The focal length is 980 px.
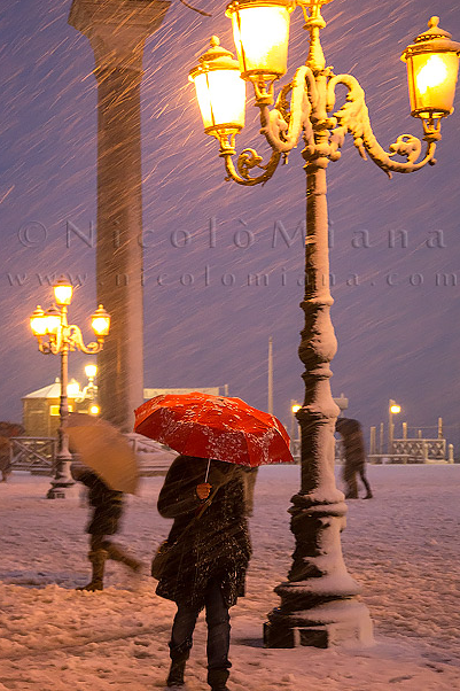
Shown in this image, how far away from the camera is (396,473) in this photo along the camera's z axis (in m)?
30.2

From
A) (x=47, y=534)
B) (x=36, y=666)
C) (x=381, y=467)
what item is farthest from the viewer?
(x=381, y=467)

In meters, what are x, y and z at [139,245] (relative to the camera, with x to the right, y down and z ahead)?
(-2.43, -2.69, 26.33)

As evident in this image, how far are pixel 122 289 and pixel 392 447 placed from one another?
23.9m

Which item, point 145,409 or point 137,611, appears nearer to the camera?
point 145,409

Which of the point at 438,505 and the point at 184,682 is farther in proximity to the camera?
the point at 438,505

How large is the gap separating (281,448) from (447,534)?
8456 mm

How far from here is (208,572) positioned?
531 cm

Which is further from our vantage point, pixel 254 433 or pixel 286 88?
pixel 286 88

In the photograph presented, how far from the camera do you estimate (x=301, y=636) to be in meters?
6.53

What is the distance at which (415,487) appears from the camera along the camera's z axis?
905 inches

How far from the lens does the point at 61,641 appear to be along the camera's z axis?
22.4 feet

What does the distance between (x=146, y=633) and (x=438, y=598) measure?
9.01 ft

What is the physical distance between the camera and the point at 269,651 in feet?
21.2

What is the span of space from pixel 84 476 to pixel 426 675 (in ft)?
12.8

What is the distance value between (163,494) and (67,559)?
5.84m

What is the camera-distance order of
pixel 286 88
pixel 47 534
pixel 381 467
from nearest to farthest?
1. pixel 286 88
2. pixel 47 534
3. pixel 381 467

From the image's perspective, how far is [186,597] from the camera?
5387 mm

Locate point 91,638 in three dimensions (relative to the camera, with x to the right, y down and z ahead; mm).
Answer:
(-980, 2069, 6908)

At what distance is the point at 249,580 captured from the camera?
9.39 metres

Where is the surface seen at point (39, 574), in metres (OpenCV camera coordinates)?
(-1.89, 2.27, 9.71)

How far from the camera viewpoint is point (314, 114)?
23.0 ft

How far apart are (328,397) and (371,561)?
13.5ft
